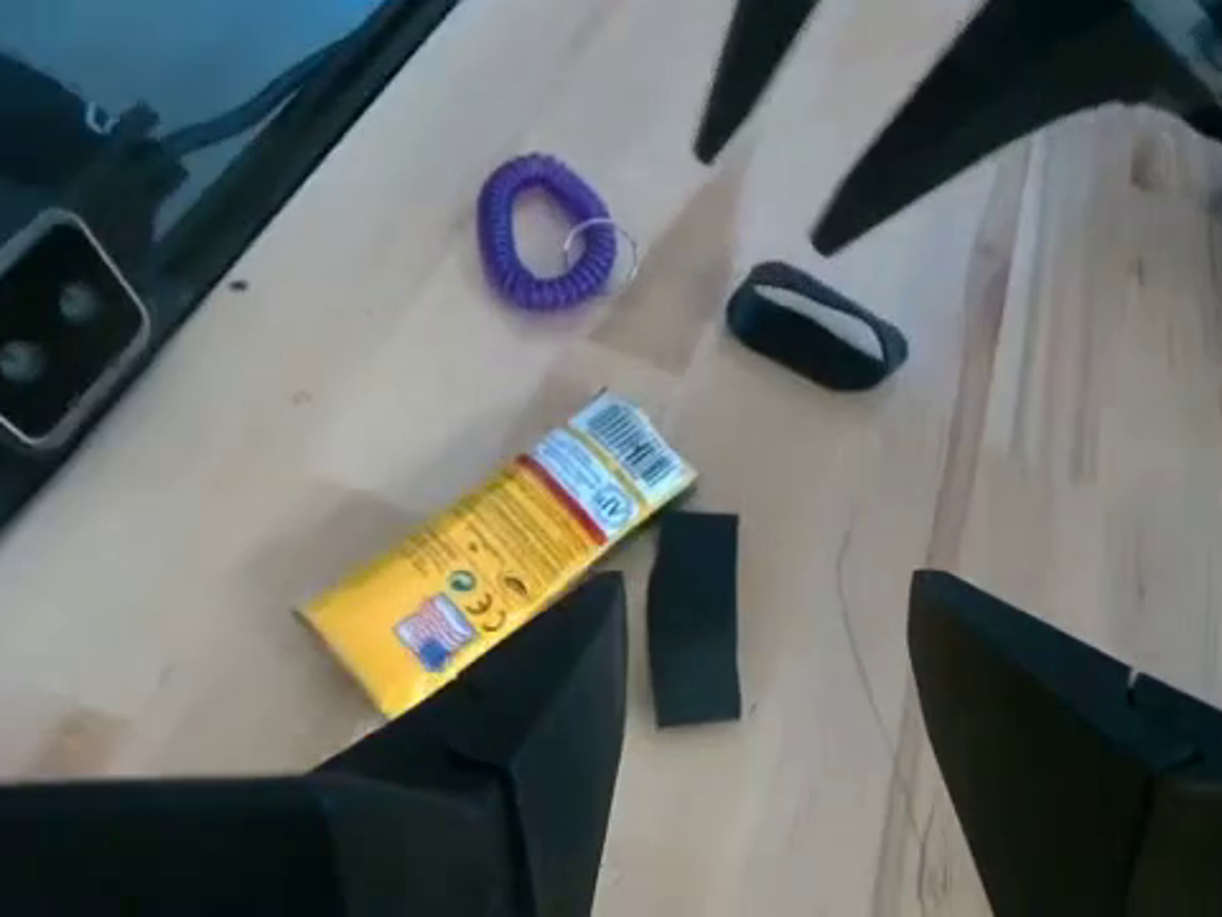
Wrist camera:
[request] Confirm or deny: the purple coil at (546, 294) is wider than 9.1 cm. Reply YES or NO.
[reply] NO
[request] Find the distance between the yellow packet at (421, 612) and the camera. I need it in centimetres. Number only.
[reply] 18.5
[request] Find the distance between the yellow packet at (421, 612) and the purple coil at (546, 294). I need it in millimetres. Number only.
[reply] 104
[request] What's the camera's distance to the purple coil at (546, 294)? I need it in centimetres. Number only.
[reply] 24.6
